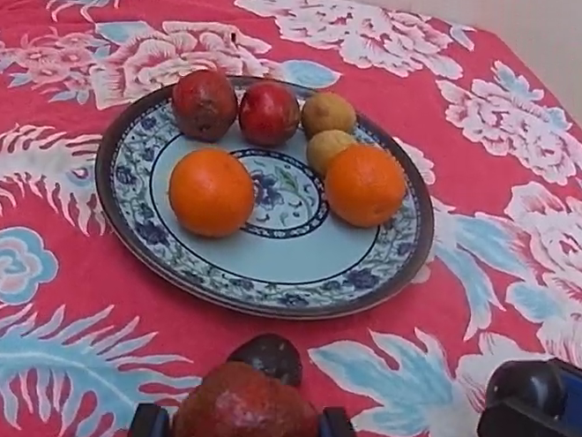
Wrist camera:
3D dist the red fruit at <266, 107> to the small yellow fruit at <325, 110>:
30 mm
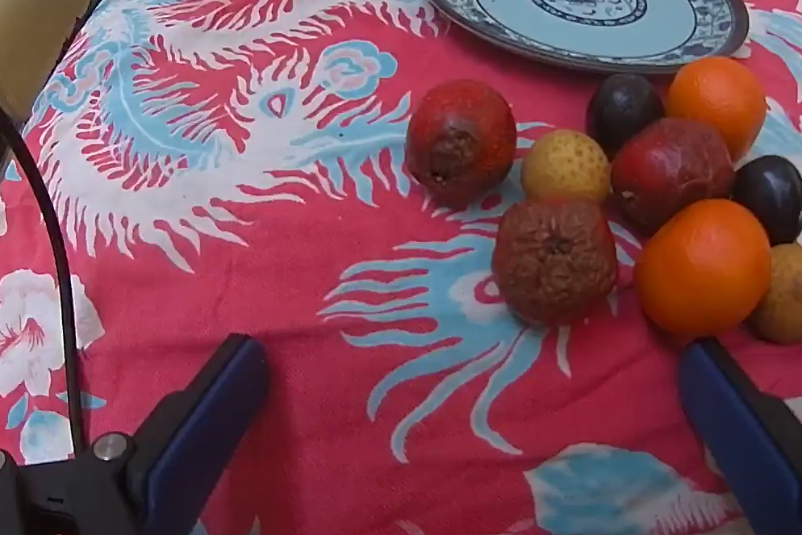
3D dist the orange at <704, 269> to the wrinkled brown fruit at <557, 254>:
32 mm
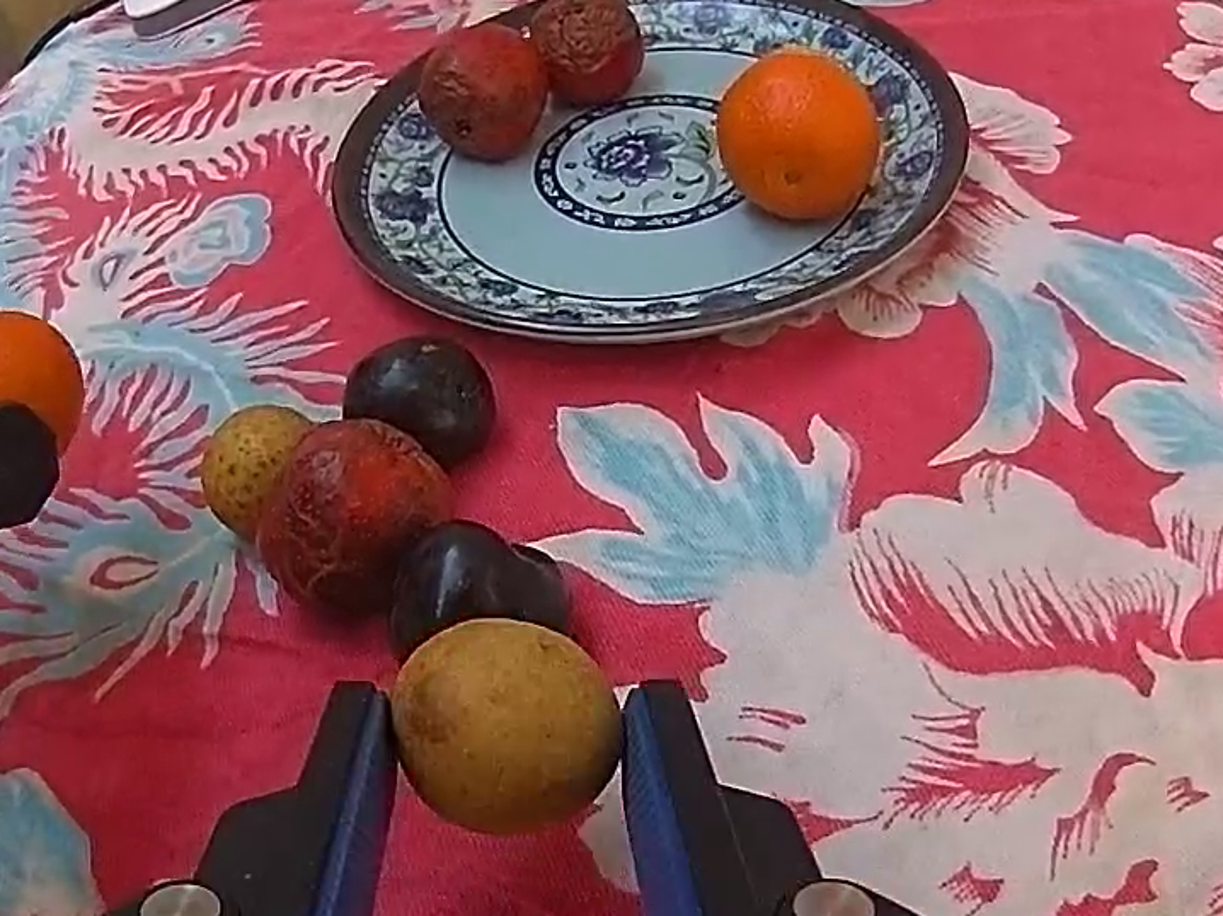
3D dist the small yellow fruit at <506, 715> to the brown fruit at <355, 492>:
57 mm
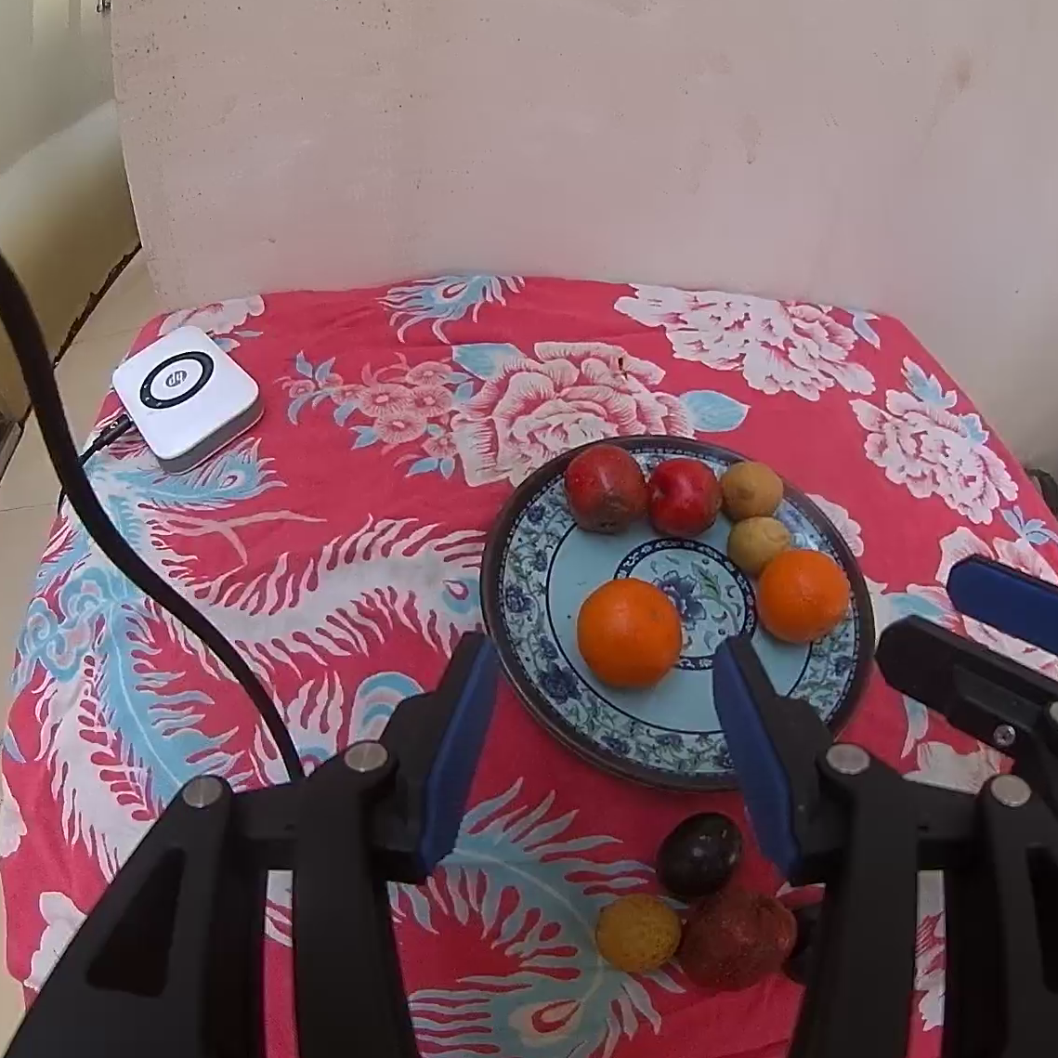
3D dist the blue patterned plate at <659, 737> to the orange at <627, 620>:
42 mm
